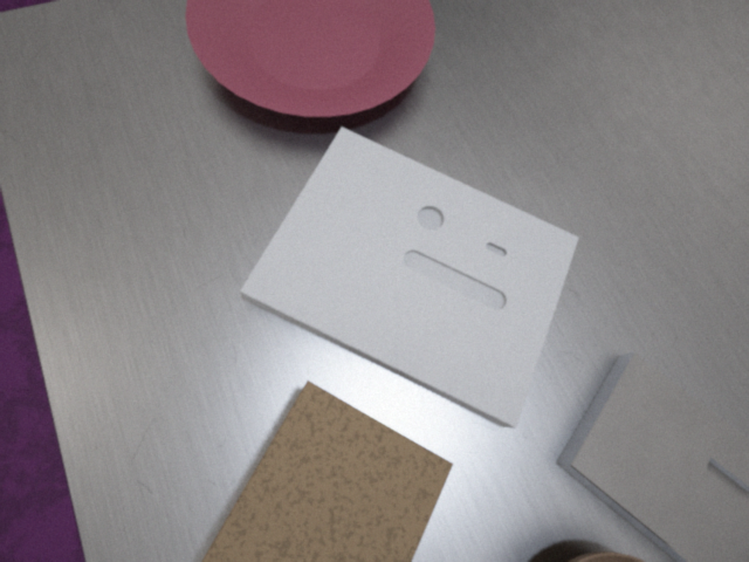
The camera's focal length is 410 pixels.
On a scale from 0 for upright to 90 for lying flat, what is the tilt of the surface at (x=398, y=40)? about 63 degrees
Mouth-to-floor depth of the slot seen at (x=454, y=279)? about 0.4 cm
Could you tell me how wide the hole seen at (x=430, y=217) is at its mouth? about 1.7 cm
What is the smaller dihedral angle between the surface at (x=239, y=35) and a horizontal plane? about 24 degrees
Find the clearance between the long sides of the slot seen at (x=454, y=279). about 1.3 cm
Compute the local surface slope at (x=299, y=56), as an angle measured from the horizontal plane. about 0 degrees
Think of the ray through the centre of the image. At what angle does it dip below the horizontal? about 71 degrees
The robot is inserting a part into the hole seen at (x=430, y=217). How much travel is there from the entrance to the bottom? about 0.5 cm
